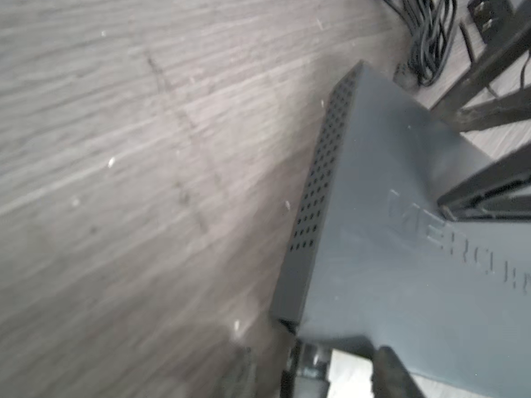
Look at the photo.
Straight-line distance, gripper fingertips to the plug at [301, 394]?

19 mm.

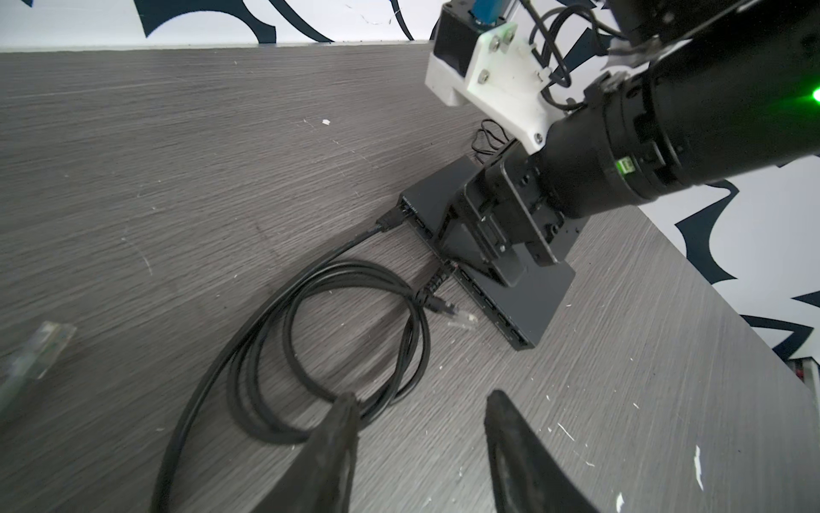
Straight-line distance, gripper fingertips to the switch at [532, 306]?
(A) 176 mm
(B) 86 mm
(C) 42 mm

A

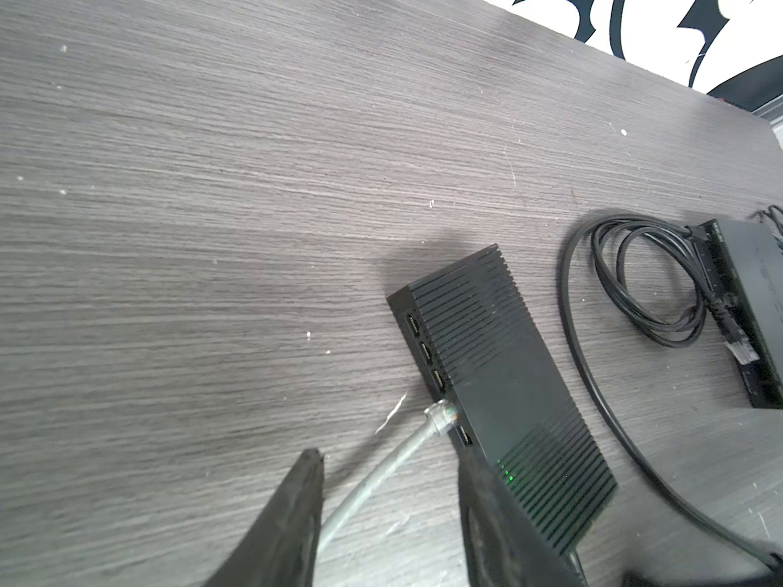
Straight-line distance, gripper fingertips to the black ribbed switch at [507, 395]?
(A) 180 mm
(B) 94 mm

B

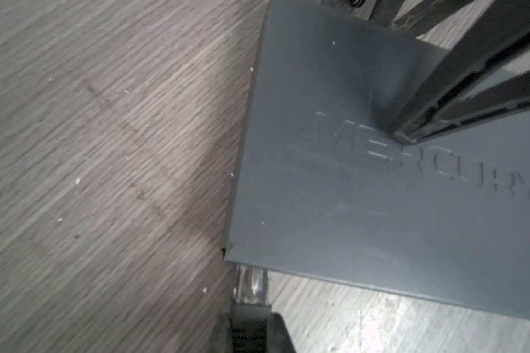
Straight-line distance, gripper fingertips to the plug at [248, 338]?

10 mm.

